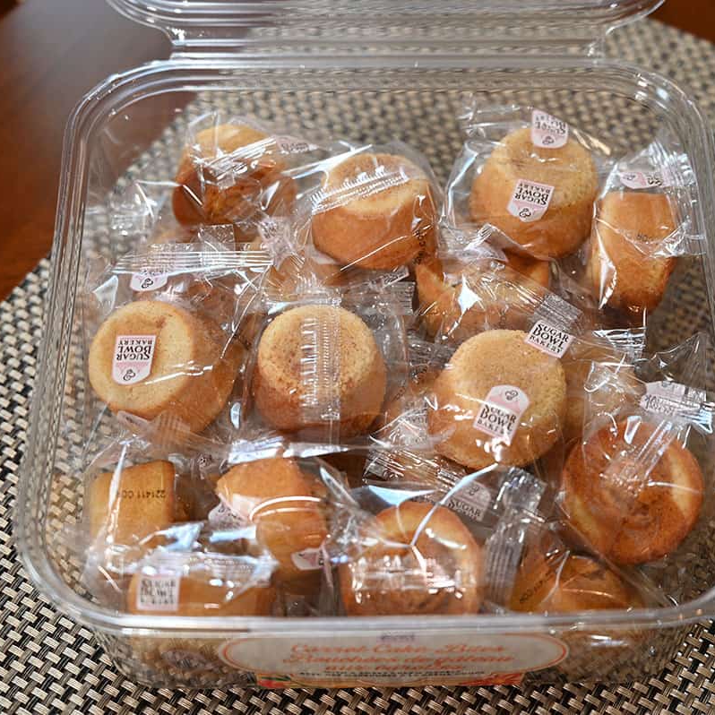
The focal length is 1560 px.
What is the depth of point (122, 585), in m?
0.504
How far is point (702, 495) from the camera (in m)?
0.530
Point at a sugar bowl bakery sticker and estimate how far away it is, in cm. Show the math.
Position in the image: (391, 658)
Edges: (220, 658), (566, 655)
Size in pixels = √((566 - 220)² + (658 - 655)²) = 346 px
Physical size ≈ 11.1 cm
Depth = focal length × physical size / size in pixels = 1560 × 11.1 / 346 = 50.0 cm
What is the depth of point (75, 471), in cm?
55.7
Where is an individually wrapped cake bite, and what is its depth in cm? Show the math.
Position in the image: (648, 469)
Edges: (581, 544), (714, 396)
Size in pixels = √((714 - 581)² + (544 - 396)²) = 199 px
Physical size ≈ 6.8 cm
Depth = focal length × physical size / size in pixels = 1560 × 6.8 / 199 = 53.3 cm
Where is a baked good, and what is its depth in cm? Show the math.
Position in the image: (163, 364)
Edges: (90, 345), (235, 381)
Size in pixels = √((235 - 90)² + (381 - 345)²) = 149 px
Physical size ≈ 5.2 cm
Depth = focal length × physical size / size in pixels = 1560 × 5.2 / 149 = 54.4 cm
